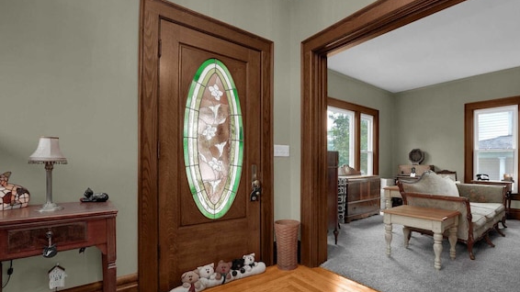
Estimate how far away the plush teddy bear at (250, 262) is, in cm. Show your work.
Edges: (249, 253), (249, 271)
True size ~ 17.0 cm
Apparent size = 271 - 253 = 18 px
Focal length ~ 260 px
Depth = focal length * true size / apparent size = 260 * 17.0 / 18 = 245.6 cm
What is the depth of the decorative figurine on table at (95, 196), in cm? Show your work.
Edges: (80, 198), (108, 198)
True size ~ 18.7 cm
Apparent size = 108 - 80 = 28 px
Depth = focal length * true size / apparent size = 260 * 18.7 / 28 = 173.6 cm
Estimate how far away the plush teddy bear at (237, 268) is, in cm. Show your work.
Edges: (235, 258), (235, 276)
True size ~ 16.2 cm
Apparent size = 276 - 258 = 18 px
Depth = focal length * true size / apparent size = 260 * 16.2 / 18 = 234.0 cm
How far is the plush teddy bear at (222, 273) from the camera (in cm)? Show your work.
Edges: (222, 260), (221, 284)
True size ~ 21.5 cm
Apparent size = sqrt((222 - 221)**2 + (284 - 260)**2) = 24 px
Depth = focal length * true size / apparent size = 260 * 21.5 / 24 = 232.9 cm
